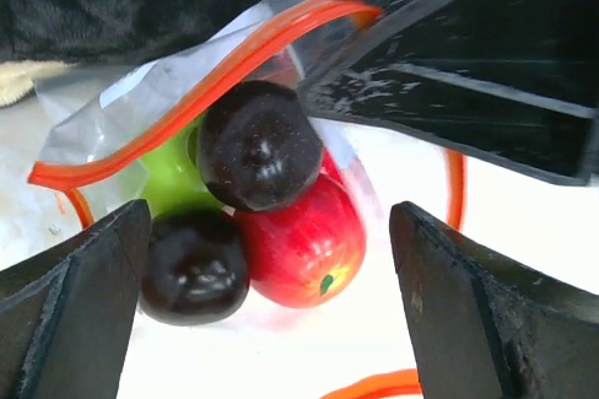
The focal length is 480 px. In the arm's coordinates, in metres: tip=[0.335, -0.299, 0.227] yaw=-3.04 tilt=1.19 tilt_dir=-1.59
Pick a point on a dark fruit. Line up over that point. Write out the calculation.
Dark fruit: at (197, 280)
Spot straight below the gripper: (212, 248)
Gap right in the picture ≈ -0.007 m
Gap up in the picture ≈ -0.015 m
Picture right, in the arm's axes = (cos(yaw), sin(yaw)) = (cos(-3.04), sin(-3.04)) = (-0.995, -0.101)
Picture up, in the arm's axes = (-sin(yaw), cos(yaw)) = (0.101, -0.995)
Move = gap right * picture right + gap up * picture up = -0.007 * (-0.995, -0.101) + (-0.015) * (0.101, -0.995) = (0.005, 0.016) m
Goal = tip + move = (0.335, -0.299) + (0.005, 0.016) = (0.340, -0.283) m
Length of the move = sqrt(0.005^2 + 0.016^2) = 0.017 m
Already lined up (within 0.02 m)? 0.017 < 0.02, so yes
